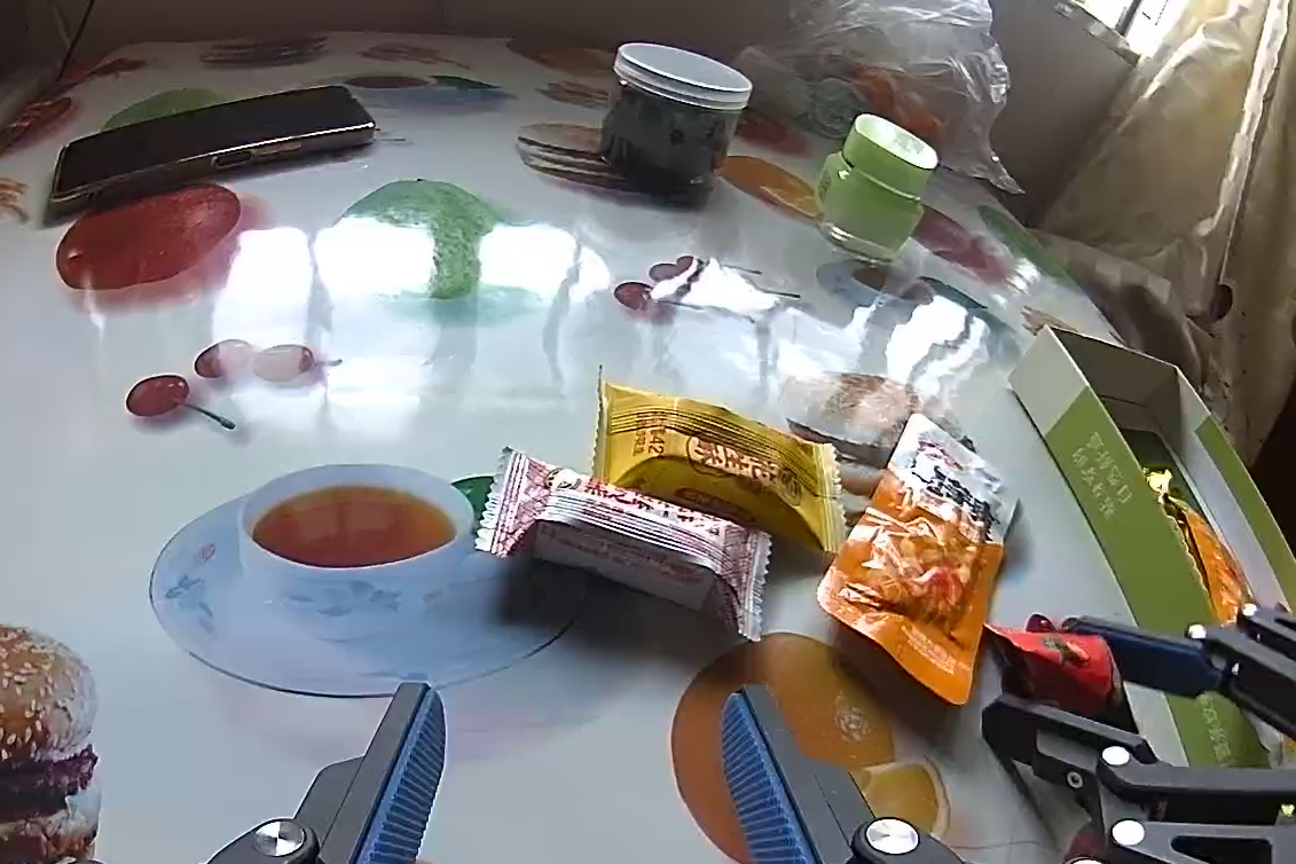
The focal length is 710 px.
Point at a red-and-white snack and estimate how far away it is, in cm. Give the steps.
Location: (706, 563)
Edge pixels: (489, 496), (762, 586)
Size in the image = sqrt((762 - 489)^2 + (586 - 496)^2) = 287 px
Real size: about 7.4 cm
Distance from the camera = focal length * real size / size in the image = 710 * 7.4 / 287 = 18.3 cm
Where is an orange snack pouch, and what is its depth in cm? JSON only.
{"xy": [910, 578], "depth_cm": 19.0}
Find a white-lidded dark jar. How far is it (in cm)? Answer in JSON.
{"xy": [674, 112], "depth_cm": 29.6}
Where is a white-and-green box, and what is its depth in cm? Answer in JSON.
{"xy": [1088, 392], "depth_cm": 23.6}
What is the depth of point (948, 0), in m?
0.344
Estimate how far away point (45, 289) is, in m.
0.203
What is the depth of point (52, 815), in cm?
11.4
